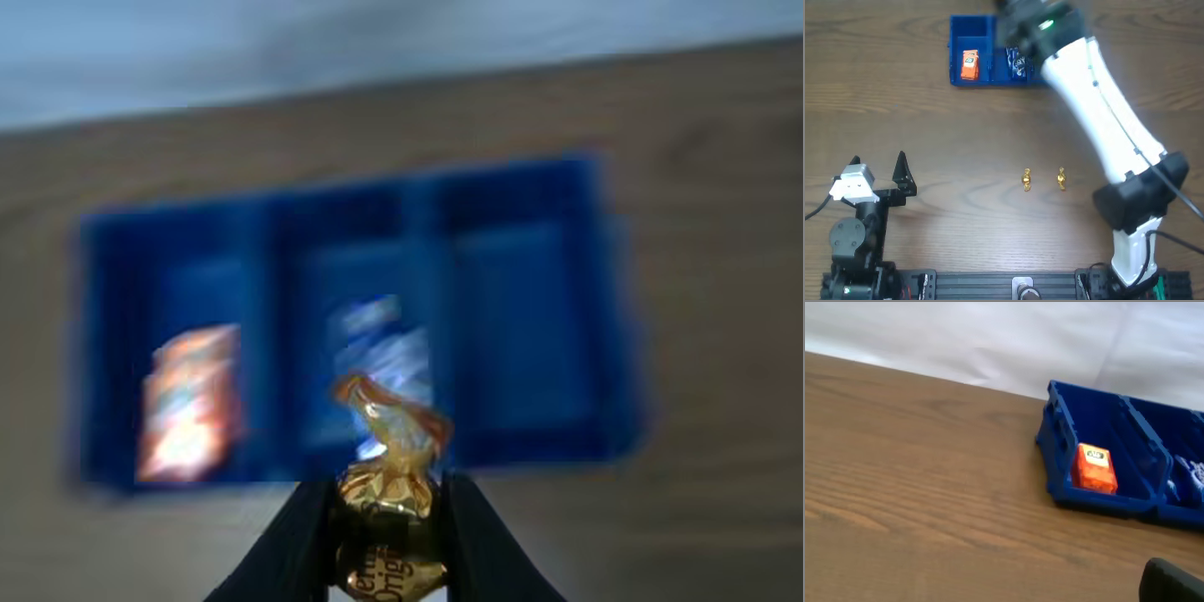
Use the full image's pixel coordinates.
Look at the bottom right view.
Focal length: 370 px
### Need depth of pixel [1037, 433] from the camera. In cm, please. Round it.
53 cm

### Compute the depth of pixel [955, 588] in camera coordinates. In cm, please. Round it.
28 cm

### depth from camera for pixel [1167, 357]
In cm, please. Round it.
60 cm

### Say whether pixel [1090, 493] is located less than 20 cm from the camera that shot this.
no

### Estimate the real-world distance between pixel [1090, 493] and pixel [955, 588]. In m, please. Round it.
0.17 m

